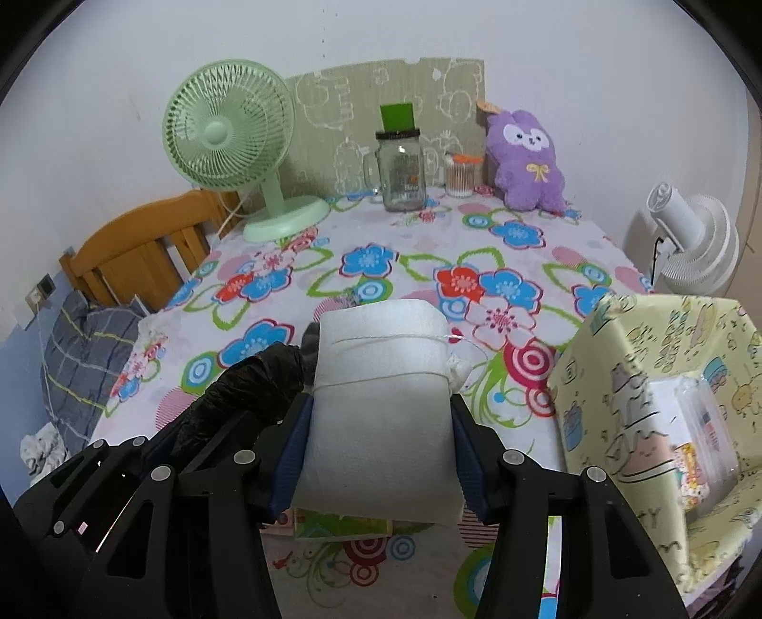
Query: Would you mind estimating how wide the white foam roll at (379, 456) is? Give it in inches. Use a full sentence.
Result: For the white foam roll at (379, 456), the width is 2.1 inches.
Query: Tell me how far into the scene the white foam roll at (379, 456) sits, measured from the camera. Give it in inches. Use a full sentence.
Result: The image puts the white foam roll at (379, 456) at a depth of 3.7 inches.
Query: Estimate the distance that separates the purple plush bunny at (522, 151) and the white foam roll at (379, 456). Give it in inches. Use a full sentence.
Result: The purple plush bunny at (522, 151) and the white foam roll at (379, 456) are 20.4 inches apart.
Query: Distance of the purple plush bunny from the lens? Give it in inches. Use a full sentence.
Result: The camera sees the purple plush bunny at a depth of 15.5 inches.
